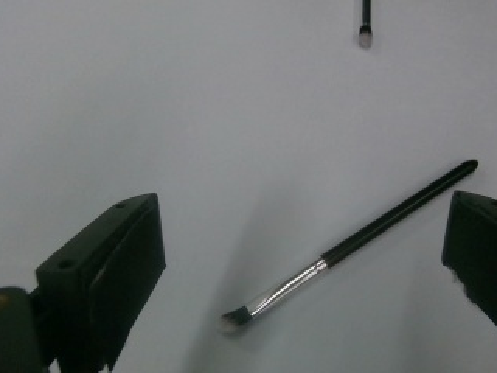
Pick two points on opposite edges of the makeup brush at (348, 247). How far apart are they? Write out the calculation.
Actual span ≈ 15.5 cm
Endpoints: (220, 329), (477, 166)
Span in pixels = √((477 - 220)² + (329 - 166)²) = 304 px
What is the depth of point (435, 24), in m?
0.223
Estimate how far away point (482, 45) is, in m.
0.218
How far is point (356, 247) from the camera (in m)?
0.161
